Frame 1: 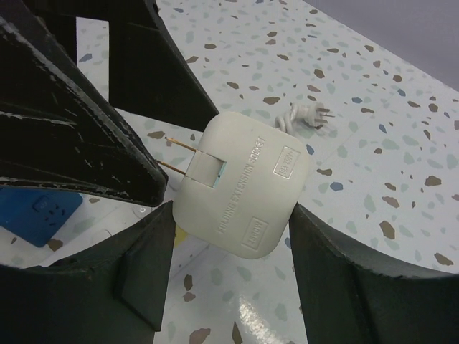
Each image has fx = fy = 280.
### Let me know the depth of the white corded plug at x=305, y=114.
35.8 centimeters

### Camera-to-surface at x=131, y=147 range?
9.1 centimeters

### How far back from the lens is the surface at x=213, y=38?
45.1 centimeters

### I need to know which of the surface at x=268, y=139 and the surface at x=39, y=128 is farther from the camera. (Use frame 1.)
the surface at x=268, y=139

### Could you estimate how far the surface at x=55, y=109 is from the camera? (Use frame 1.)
8.4 centimeters

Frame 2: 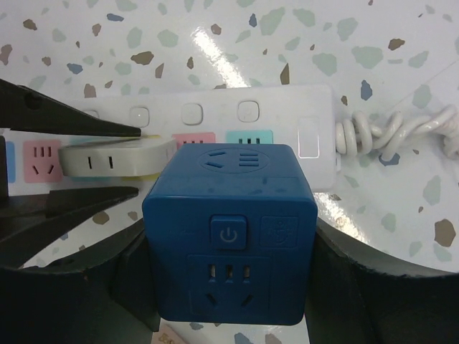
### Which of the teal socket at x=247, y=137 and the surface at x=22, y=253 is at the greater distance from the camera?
the teal socket at x=247, y=137

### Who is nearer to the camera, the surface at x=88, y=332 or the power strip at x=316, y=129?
the surface at x=88, y=332

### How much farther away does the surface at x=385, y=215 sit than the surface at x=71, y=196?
4.7 centimeters

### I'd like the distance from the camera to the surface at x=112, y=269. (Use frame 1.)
7.4 centimeters

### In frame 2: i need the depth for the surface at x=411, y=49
21.8 centimeters

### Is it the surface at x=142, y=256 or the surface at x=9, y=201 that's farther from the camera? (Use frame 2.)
the surface at x=9, y=201

